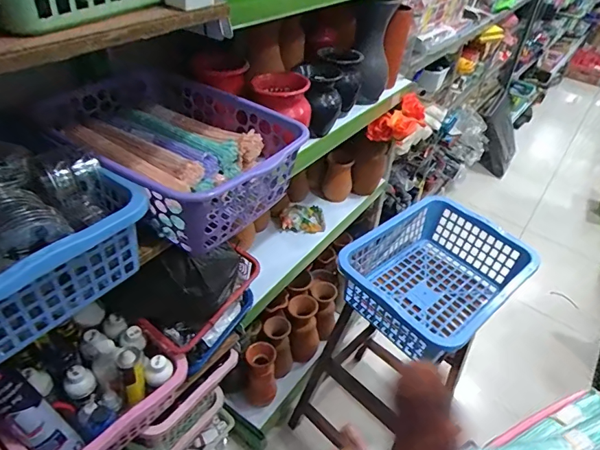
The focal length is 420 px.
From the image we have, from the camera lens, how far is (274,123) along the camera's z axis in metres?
0.832

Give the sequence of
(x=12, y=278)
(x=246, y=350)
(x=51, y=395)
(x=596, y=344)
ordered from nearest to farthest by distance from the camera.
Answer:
(x=12, y=278)
(x=51, y=395)
(x=246, y=350)
(x=596, y=344)

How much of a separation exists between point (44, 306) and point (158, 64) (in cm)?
54.3

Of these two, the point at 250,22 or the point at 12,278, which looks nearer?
the point at 12,278

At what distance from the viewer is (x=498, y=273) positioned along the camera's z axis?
109.5cm

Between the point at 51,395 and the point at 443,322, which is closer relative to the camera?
the point at 51,395

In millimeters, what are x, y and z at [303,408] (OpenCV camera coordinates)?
(13, 621, 1421)

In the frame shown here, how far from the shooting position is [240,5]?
618 millimetres

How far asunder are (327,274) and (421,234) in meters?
0.626

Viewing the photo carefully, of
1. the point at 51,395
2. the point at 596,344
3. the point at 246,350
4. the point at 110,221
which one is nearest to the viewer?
the point at 110,221

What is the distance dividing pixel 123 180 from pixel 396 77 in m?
1.020

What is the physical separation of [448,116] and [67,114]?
1.999 m

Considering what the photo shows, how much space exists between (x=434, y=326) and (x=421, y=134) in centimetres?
120.4

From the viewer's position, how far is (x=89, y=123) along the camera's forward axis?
74.9cm

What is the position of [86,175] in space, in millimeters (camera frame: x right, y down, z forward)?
(-301, -70, 591)

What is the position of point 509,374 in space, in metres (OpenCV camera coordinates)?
(1.065, 0.764, 2.139)

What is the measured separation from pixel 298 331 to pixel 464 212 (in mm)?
698

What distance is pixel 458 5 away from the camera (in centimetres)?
173.8

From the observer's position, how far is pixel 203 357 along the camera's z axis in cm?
97.6

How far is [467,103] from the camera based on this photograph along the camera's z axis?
2.590 metres

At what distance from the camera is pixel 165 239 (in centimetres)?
70.5

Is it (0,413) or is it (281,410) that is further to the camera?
(281,410)

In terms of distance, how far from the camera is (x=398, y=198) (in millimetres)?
2008
